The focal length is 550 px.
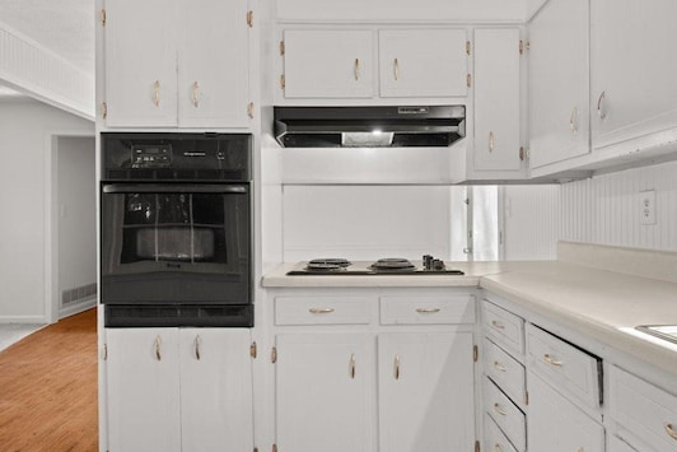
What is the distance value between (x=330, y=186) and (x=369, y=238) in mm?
367

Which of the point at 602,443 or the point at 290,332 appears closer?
the point at 602,443

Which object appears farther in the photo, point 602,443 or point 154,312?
point 154,312

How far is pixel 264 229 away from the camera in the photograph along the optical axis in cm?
239

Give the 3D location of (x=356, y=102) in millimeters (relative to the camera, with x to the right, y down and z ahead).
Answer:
(88, -586, 2622)

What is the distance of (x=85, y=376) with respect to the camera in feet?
13.6

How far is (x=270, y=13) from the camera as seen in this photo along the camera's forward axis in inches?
99.6

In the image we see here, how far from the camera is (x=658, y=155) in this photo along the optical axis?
6.53 ft

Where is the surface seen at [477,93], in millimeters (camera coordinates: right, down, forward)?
(666, -633, 2643)

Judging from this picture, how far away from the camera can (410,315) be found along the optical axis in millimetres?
2345

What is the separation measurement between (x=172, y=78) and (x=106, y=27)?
34 cm

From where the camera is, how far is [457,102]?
8.62ft

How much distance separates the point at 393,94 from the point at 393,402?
1401 millimetres

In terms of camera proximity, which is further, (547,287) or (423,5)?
(423,5)

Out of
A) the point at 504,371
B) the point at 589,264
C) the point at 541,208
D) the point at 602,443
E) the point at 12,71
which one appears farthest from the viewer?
the point at 12,71

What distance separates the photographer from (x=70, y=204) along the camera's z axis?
6764 millimetres

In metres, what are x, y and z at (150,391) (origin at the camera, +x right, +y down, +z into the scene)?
(-0.78, 0.69, 2.29)

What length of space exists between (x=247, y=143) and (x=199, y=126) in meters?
0.22

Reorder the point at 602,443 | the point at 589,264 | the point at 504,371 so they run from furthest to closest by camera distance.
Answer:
the point at 589,264
the point at 504,371
the point at 602,443

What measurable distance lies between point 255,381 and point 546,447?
3.85 feet

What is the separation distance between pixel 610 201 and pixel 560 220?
0.50m

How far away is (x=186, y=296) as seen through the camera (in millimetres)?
2275

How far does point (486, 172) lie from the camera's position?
266cm
